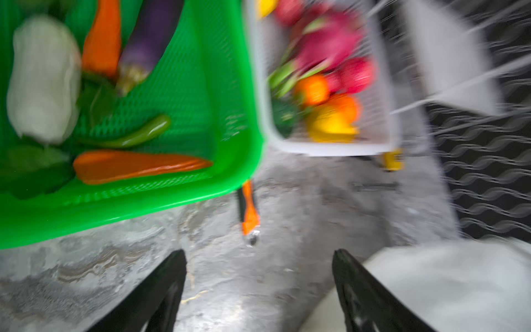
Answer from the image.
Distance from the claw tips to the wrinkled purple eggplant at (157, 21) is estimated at 299 millimeters.
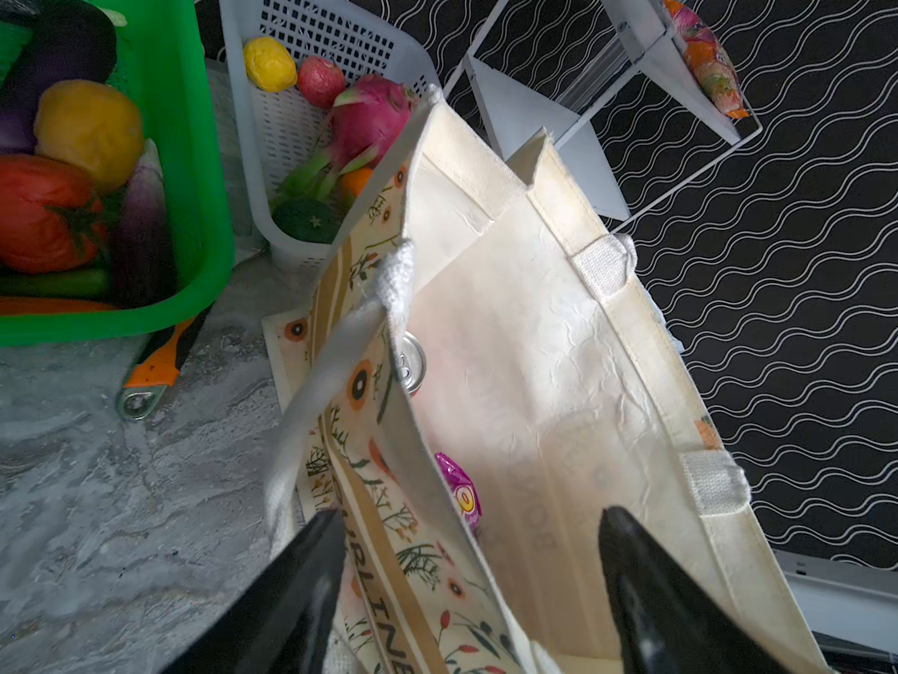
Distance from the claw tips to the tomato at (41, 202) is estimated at 342 millimeters.
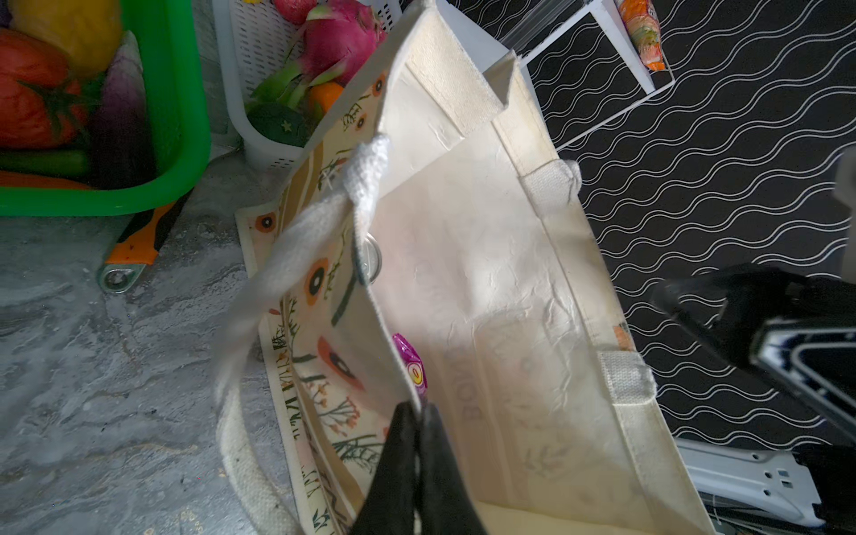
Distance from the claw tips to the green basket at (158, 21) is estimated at 386 millimeters.
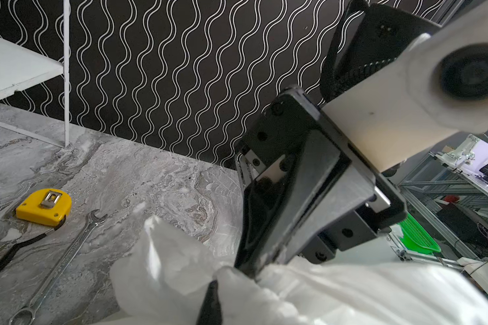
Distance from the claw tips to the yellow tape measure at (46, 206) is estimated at 363 millimeters.
